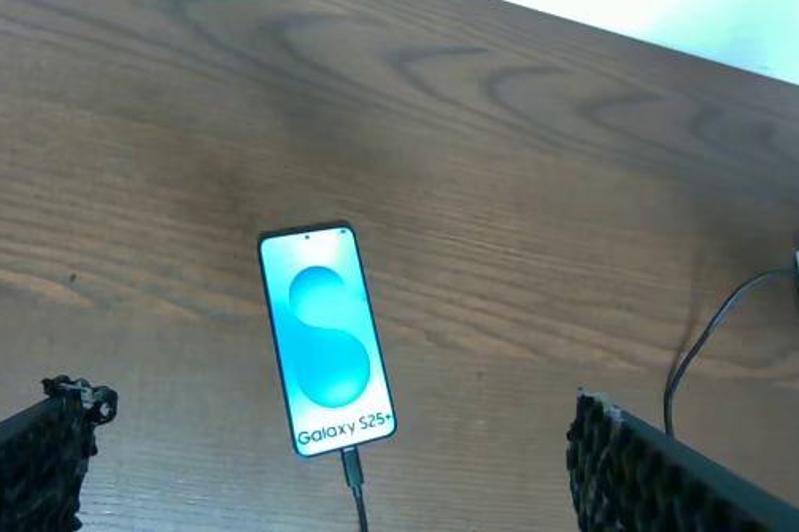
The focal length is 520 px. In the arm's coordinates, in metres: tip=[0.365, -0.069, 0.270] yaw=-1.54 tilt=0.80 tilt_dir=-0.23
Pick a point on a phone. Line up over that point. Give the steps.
Phone: pixel (337, 389)
Where the gripper would land: (229, 415)
Gap right in the picture ≈ 0.074 m
Gap up in the picture ≈ 0.018 m
Picture right, in the arm's axes = (cos(yaw), sin(yaw)) = (cos(-1.54), sin(-1.54)) = (0.031, -1.000)
Picture up, in the arm's axes = (-sin(yaw), cos(yaw)) = (1.000, 0.031)
Move = gap right * picture right + gap up * picture up = 0.074 * (0.031, -1.000) + 0.018 * (1.000, 0.031) = (0.020, -0.073) m
Target = tip + move = (0.365, -0.069) + (0.020, -0.073) = (0.385, -0.142) m
Distance to move = sqrt(0.020^2 + (-0.073)^2) = 0.076 m
Lined up already (within 0.02 m)? 0.076 >= 0.02, so no
